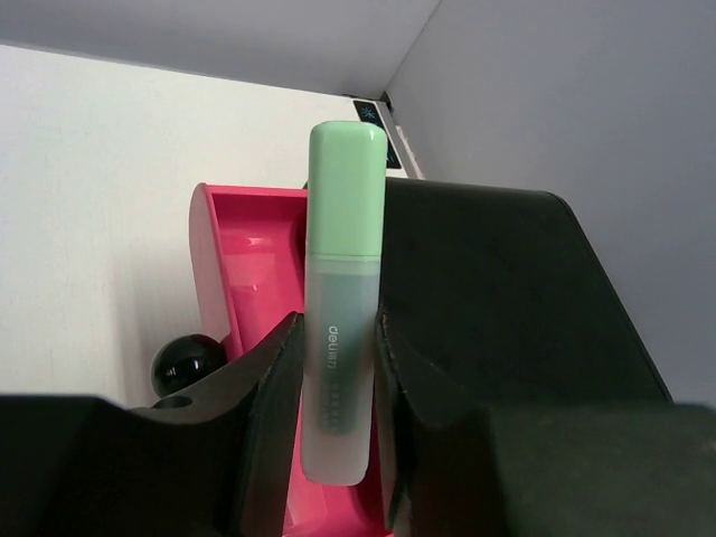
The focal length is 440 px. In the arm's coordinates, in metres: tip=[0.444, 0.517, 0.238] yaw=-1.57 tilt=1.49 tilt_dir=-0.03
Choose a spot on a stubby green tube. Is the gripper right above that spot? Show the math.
Stubby green tube: pixel (346, 224)
Spot straight below the gripper: (339, 323)
Error right in the picture ≈ -0.012 m
Error up in the picture ≈ 0.019 m
Picture right, in the arm's axes = (cos(yaw), sin(yaw)) = (cos(-1.57), sin(-1.57)) = (0.001, -1.000)
Picture up, in the arm's axes = (-sin(yaw), cos(yaw)) = (1.000, 0.001)
Move = error right · picture right + error up · picture up = -0.012 · (0.001, -1.000) + 0.019 · (1.000, 0.001) = (0.019, 0.012) m
Target = tip + move = (0.444, 0.517) + (0.019, 0.012) = (0.463, 0.529) m
Length of the move = √(0.019² + 0.012²) = 0.022 m
Lined up (within 0.02 m)? 0.022 ≥ 0.02, so no
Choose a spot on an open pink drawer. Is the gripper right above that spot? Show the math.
Open pink drawer: pixel (241, 256)
Spot straight below the gripper: (339, 323)
Error right in the picture ≈ -0.027 m
Error up in the picture ≈ 0.067 m
Picture right, in the arm's axes = (cos(yaw), sin(yaw)) = (cos(-1.57), sin(-1.57)) = (0.001, -1.000)
Picture up, in the arm's axes = (-sin(yaw), cos(yaw)) = (1.000, 0.001)
Move = error right · picture right + error up · picture up = -0.027 · (0.001, -1.000) + 0.067 · (1.000, 0.001) = (0.067, 0.027) m
Target = tip + move = (0.444, 0.517) + (0.067, 0.027) = (0.511, 0.544) m
Length of the move = √(0.067² + 0.027²) = 0.072 m
Lined up (within 0.02 m)? 0.072 ≥ 0.02, so no
